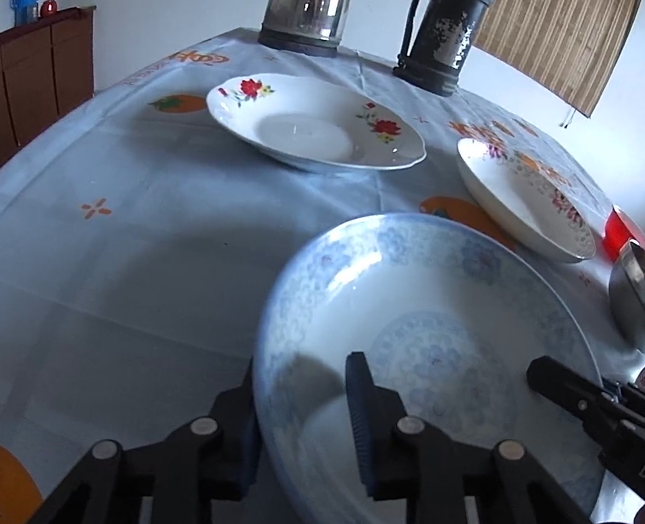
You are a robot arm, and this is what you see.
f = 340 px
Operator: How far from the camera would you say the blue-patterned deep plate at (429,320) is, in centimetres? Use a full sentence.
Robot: The camera is separated from the blue-patterned deep plate at (429,320) by 16.3 centimetres.
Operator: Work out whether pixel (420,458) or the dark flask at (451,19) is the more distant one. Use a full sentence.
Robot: In terms of distance to the camera, between pixel (420,458) and the dark flask at (451,19) the larger belongs to the dark flask at (451,19).
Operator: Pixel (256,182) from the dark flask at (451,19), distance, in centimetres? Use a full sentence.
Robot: The 3D distance between pixel (256,182) and the dark flask at (451,19) comes to 54.8 centimetres.
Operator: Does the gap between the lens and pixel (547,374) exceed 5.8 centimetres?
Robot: Yep
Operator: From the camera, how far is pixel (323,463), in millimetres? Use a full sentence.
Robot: The range from the camera to pixel (323,463) is 102 millimetres.
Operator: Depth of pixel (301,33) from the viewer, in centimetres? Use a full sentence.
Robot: Pixel (301,33) appears at a camera distance of 50.8 centimetres.
